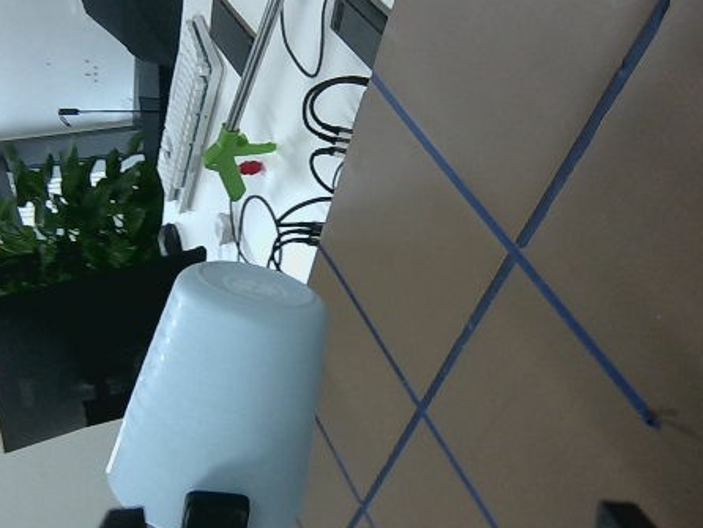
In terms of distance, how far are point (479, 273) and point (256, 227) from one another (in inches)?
26.38

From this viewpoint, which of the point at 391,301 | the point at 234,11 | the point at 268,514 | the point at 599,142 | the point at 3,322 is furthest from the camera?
the point at 234,11

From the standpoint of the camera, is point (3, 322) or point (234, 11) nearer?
point (3, 322)

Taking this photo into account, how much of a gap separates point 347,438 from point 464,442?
0.826ft

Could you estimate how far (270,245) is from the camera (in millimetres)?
1206

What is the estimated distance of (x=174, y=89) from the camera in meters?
1.38

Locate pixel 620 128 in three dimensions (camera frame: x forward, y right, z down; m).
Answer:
(0.477, 0.171, -0.087)

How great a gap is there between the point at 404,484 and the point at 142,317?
49.9cm

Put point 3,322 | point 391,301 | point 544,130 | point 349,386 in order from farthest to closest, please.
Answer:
point 3,322 → point 349,386 → point 391,301 → point 544,130

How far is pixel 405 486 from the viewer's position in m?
0.82

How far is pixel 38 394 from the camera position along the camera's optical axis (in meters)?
1.13

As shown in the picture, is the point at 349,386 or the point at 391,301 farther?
the point at 349,386

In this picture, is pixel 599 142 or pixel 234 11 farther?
pixel 234 11

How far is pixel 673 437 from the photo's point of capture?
49.3 centimetres

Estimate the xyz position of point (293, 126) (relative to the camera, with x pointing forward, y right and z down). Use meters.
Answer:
(1.046, -0.083, -0.197)

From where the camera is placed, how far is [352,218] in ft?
2.61

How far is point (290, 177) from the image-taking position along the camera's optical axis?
1.09 meters

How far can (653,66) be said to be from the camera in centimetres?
44.8

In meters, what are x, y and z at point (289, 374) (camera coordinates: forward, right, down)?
(0.271, -0.023, 0.041)

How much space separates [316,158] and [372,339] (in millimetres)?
267

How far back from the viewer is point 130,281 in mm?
1022

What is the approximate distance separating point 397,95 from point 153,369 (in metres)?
0.46

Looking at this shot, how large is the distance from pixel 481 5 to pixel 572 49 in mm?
97
